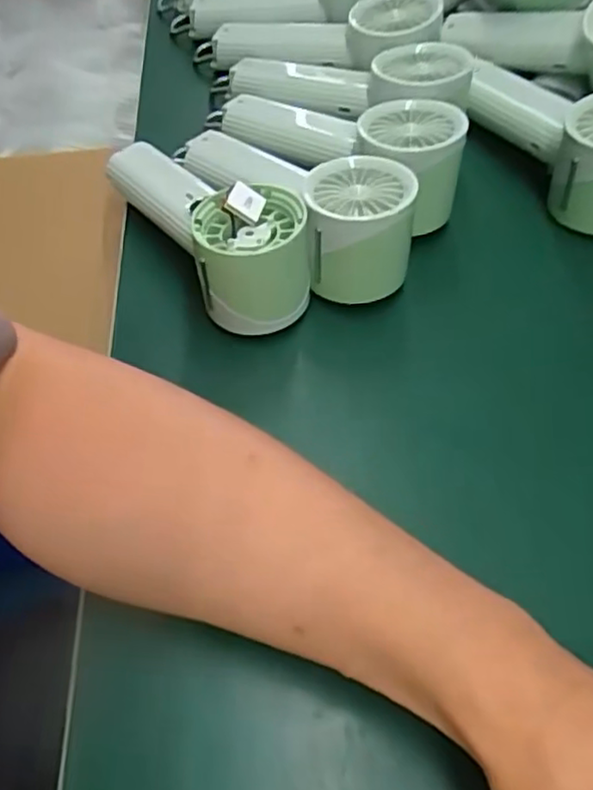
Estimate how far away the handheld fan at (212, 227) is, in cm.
40.0
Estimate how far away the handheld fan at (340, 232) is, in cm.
40.6
